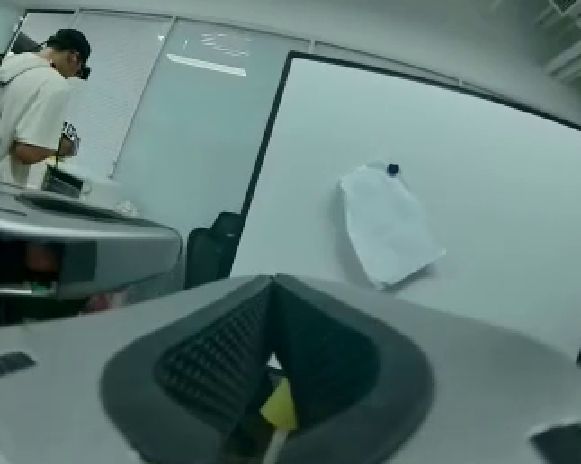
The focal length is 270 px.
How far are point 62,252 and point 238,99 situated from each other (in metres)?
1.71

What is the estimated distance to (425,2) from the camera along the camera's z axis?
1.43 metres

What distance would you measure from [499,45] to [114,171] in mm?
3007

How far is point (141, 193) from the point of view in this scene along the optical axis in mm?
1630

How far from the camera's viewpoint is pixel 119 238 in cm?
12.4

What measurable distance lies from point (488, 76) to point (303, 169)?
72.95 inches

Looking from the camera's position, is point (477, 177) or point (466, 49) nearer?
point (477, 177)

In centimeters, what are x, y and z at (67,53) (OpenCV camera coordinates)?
(-92.7, -65.5, 73.1)

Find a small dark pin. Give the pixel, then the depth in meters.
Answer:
[393,168], 0.668 meters

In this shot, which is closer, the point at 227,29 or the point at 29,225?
the point at 29,225

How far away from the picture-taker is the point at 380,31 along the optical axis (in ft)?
4.87

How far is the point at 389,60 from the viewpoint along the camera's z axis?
1.51 metres

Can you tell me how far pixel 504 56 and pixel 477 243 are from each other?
1895 millimetres

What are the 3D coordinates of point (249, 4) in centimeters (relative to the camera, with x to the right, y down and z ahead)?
(-29.0, -159.9, 146.2)

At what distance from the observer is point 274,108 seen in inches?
27.01

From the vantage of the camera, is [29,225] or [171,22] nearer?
[29,225]

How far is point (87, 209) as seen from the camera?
0.15 meters

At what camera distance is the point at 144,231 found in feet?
0.47
